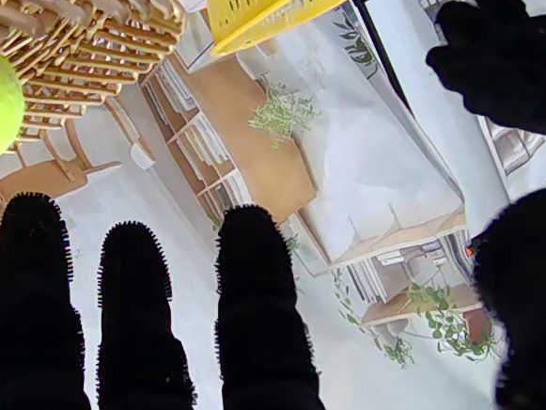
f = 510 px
Find the distance between the point at (181, 202) and the camera. Tell me briefly.

About 89.7 cm.

How far into the scene is the point at (179, 63), counting from the camera? Answer in a sentence.

Its depth is about 98.8 cm.

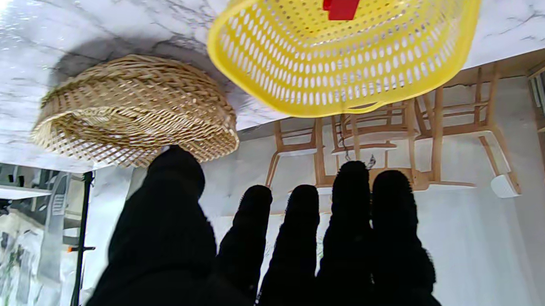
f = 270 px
Find the distance between the point at (232, 29) and the camera. Tell me briefly.

About 20.0 cm.

How far into the scene is the point at (117, 121), counting from the camera? Answer in a sentence.

Its depth is about 44.7 cm.

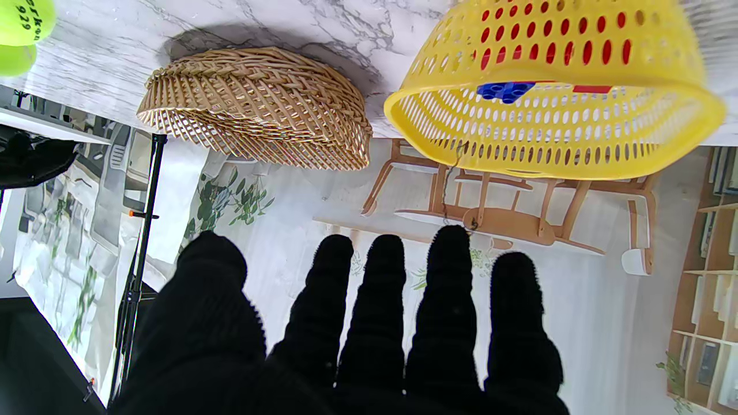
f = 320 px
Find the distance between the point at (570, 312) and the camera. Tell me briefly.

About 59.0 cm.

How far into the scene is the point at (571, 40), counting from the camera? Answer in a sentence.

Its depth is about 13.5 cm.

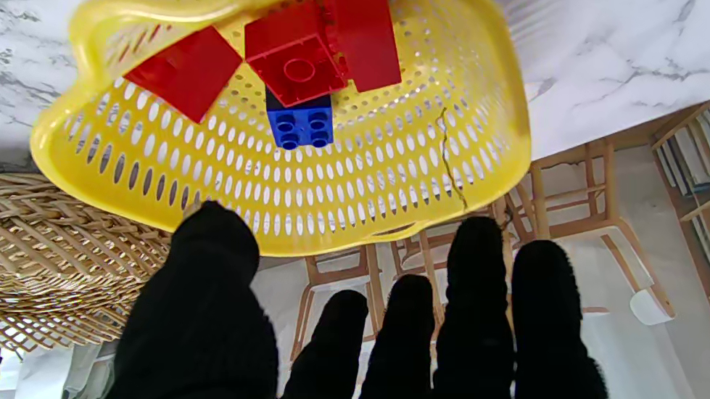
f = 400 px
Find the distance between the point at (315, 274) and the camera. Tell me briefly.

About 72.9 cm.

How far into the scene is the point at (103, 379), counting from the camera? Answer in a sentence.

Its depth is about 90.1 cm.

